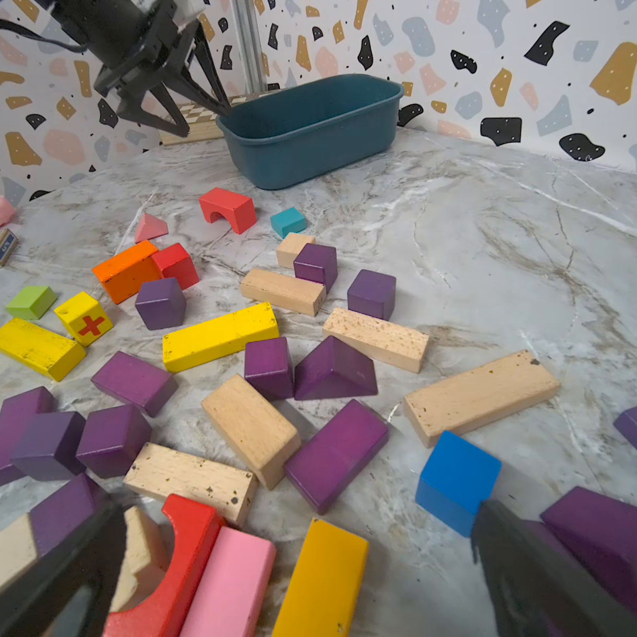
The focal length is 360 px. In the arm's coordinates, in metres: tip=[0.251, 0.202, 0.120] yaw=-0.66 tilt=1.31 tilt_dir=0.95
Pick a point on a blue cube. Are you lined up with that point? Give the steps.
Blue cube: pixel (458, 479)
Where the gripper would land, going straight down: (329, 608)
Gap right in the picture ~ 0.065 m
Gap up in the picture ~ 0.043 m
Picture right, in the arm's axes = (cos(yaw), sin(yaw)) = (cos(-0.66), sin(-0.66)) = (0.790, -0.613)
Picture up, in the arm's axes = (-sin(yaw), cos(yaw)) = (0.613, 0.790)
Move = gap right * picture right + gap up * picture up = 0.065 * (0.790, -0.613) + 0.043 * (0.613, 0.790) = (0.078, -0.006) m
New position = tip + move = (0.251, 0.202) + (0.078, -0.006) = (0.329, 0.196) m
Length of the move = sqrt(0.078**2 + (-0.006)**2) = 0.078 m
Lined up (within 0.02 m)? 0.078 >= 0.02, so no
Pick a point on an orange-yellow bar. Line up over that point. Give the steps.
Orange-yellow bar: pixel (323, 578)
Where the gripper would land, going straight down: (329, 608)
Gap right in the picture ~ -0.003 m
Gap up in the picture ~ 0.010 m
Picture right, in the arm's axes = (cos(yaw), sin(yaw)) = (cos(-0.66), sin(-0.66)) = (0.790, -0.613)
Picture up, in the arm's axes = (-sin(yaw), cos(yaw)) = (0.613, 0.790)
Move = gap right * picture right + gap up * picture up = -0.003 * (0.790, -0.613) + 0.010 * (0.613, 0.790) = (0.004, 0.010) m
New position = tip + move = (0.251, 0.202) + (0.004, 0.010) = (0.255, 0.212) m
Length of the move = sqrt(0.004**2 + 0.010**2) = 0.011 m
Lined up to begin with (within 0.02 m)? 0.011 < 0.02, so yes
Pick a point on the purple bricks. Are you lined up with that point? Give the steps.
Purple bricks: pixel (136, 380)
Where the gripper would land, going straight down: (329, 608)
Gap right in the picture ~ -0.135 m
Gap up in the picture ~ 0.127 m
Picture right, in the arm's axes = (cos(yaw), sin(yaw)) = (cos(-0.66), sin(-0.66)) = (0.790, -0.613)
Picture up, in the arm's axes = (-sin(yaw), cos(yaw)) = (0.613, 0.790)
Move = gap right * picture right + gap up * picture up = -0.135 * (0.790, -0.613) + 0.127 * (0.613, 0.790) = (-0.029, 0.183) m
New position = tip + move = (0.251, 0.202) + (-0.029, 0.183) = (0.222, 0.385) m
Length of the move = sqrt((-0.029)**2 + 0.183**2) = 0.185 m
Lined up (within 0.02 m)? 0.185 >= 0.02, so no
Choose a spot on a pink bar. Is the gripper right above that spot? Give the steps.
Pink bar: pixel (234, 578)
Where the gripper would land, going straight down: (329, 608)
Gap right in the picture ~ -0.044 m
Gap up in the picture ~ 0.010 m
Picture right, in the arm's axes = (cos(yaw), sin(yaw)) = (cos(-0.66), sin(-0.66)) = (0.790, -0.613)
Picture up, in the arm's axes = (-sin(yaw), cos(yaw)) = (0.613, 0.790)
Move = gap right * picture right + gap up * picture up = -0.044 * (0.790, -0.613) + 0.010 * (0.613, 0.790) = (-0.029, 0.035) m
New position = tip + move = (0.251, 0.202) + (-0.029, 0.035) = (0.222, 0.237) m
Length of the move = sqrt((-0.029)**2 + 0.035**2) = 0.045 m
Lined up (within 0.02 m)? 0.045 >= 0.02, so no
